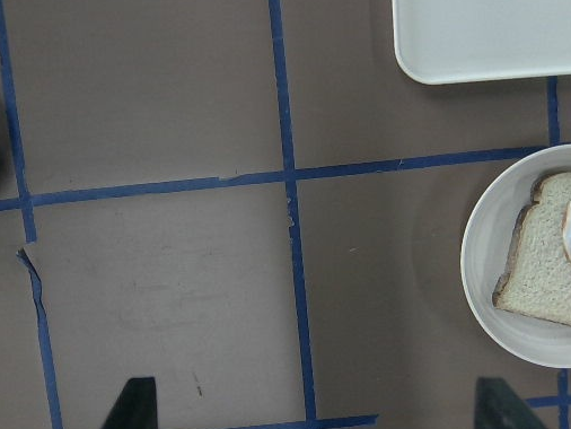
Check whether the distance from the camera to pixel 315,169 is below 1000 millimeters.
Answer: Yes
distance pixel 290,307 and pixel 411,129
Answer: Roughly 197 millimeters
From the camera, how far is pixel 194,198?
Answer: Roughly 473 millimeters
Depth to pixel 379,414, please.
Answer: Roughly 506 millimeters
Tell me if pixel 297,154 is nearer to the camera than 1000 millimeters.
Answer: Yes
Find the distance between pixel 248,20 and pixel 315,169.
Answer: Roughly 144 millimeters
